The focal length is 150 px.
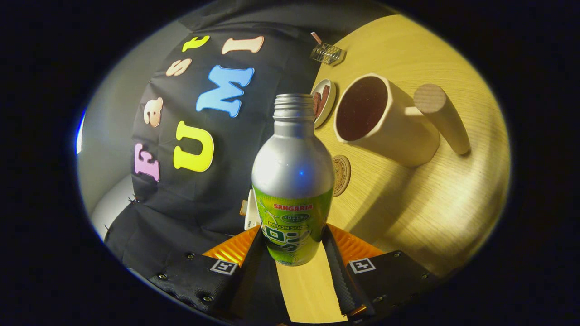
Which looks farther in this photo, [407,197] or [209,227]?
[209,227]

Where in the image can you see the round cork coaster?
(341,174)

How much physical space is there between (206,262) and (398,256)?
122 mm

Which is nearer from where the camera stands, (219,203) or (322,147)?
(322,147)

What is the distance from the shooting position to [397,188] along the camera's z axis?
157 millimetres

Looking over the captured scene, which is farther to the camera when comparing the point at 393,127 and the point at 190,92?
the point at 190,92

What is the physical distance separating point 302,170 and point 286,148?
0.02 metres

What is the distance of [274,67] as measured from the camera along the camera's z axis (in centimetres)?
65.1

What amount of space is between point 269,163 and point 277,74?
0.84 m

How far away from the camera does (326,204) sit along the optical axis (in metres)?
0.10

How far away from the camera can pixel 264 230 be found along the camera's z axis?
0.379 feet

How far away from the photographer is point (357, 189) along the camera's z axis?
23.6 centimetres

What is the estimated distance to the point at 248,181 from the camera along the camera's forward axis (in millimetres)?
819

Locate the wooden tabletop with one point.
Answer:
[430, 213]

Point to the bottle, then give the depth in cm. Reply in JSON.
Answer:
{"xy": [293, 181], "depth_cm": 8.4}

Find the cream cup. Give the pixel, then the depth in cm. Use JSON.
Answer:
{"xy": [385, 120], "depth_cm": 8.4}

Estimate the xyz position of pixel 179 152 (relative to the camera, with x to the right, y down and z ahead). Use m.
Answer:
(-0.710, -0.114, 0.713)

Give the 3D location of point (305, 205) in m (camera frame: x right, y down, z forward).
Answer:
(0.007, 0.026, 0.090)

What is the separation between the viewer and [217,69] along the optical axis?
60.5 cm

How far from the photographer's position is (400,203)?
0.15m

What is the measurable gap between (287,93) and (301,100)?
2.501ft
